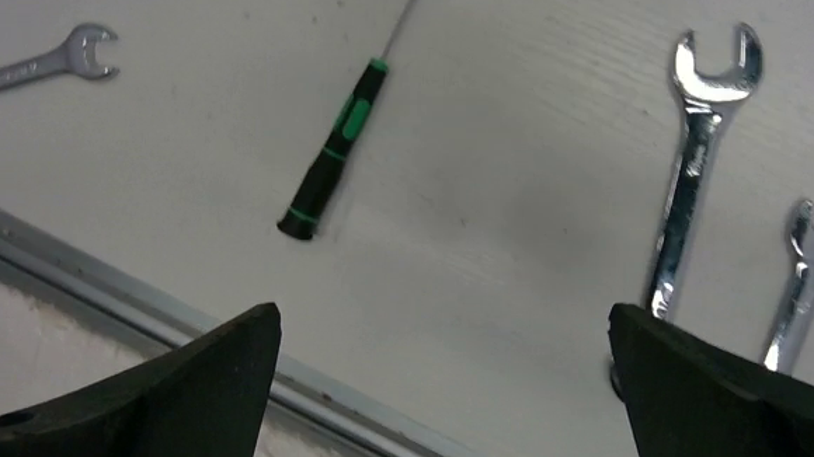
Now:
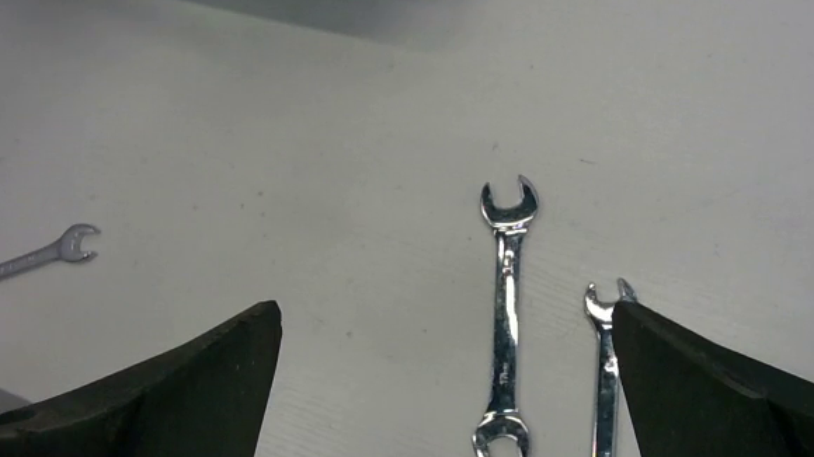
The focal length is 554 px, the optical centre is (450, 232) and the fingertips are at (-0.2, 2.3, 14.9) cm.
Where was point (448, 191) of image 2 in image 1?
[625, 32]
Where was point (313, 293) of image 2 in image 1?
[418, 163]
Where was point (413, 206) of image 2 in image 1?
[569, 52]
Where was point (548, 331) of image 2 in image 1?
[725, 254]
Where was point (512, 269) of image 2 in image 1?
[699, 167]
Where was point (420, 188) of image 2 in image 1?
[583, 23]
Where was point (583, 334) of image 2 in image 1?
[774, 264]
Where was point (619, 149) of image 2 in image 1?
out of view
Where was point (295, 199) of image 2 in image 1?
[393, 19]
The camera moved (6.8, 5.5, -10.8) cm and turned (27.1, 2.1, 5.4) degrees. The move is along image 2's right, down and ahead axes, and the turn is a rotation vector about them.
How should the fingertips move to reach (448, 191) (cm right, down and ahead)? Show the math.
Same point in image 1: (625, 32)
Lens distortion: small
Corrected for the turn = (625, 32) rotated by (-27.1, -2.1, -5.4) degrees = (587, 289)
Parallax in x = 587 - 448 = 139 px
Pixels from centre = 587 - 450 = 137 px
Depth = (focal length * move right - pixels from centre * move ahead) / parallax = (554 * 6.8 - 137 * (-10.8)) / 139 = (3767.2 - (-1479.6)) / 139 = 5246.8 / 139 = 37.7 cm
Right of the camera = (x - centre x) * depth / focal length = (448 - 450) * 37.7 / 554 = -0.1 cm
Down from the camera = (y - centre y) * depth / focal length = (191 - 232) * 37.7 / 554 = -2.8 cm
Offset = (right, down, depth) - fingertips = (-0.1, -2.8, 37.7) - (-0.2, 2.3, 14.9) = (0.1, -5.1, 22.8) cm
Between the fingers? no
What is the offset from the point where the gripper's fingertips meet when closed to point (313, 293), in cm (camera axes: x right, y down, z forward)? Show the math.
Same point in image 1: (418, 163)
Lens distortion: small
Corrected for the turn = (418, 163) rotated by (-27.1, -2.1, -5.4) degrees = (401, 438)
Parallax in y = 438 - 293 = 145 px
Pixels from centre = 438 - 232 = 206 px
Depth = (focal length * move down - pixels from centre * move ahead) / parallax = (554 * 5.5 - 206 * (-10.8)) / 145 = (3047 - (-2224.8)) / 145 = 5271.8 / 145 = 36.4 cm
Right of the camera = (x - centre x) * depth / focal length = (313 - 450) * 36.4 / 554 = -9.0 cm
Down from the camera = (y - centre y) * depth / focal length = (293 - 232) * 36.4 / 554 = 4.0 cm
Offset = (right, down, depth) - fingertips = (-9.0, 4.0, 36.4) - (-0.2, 2.3, 14.9) = (-8.8, 1.7, 21.5) cm
Between the fingers? no
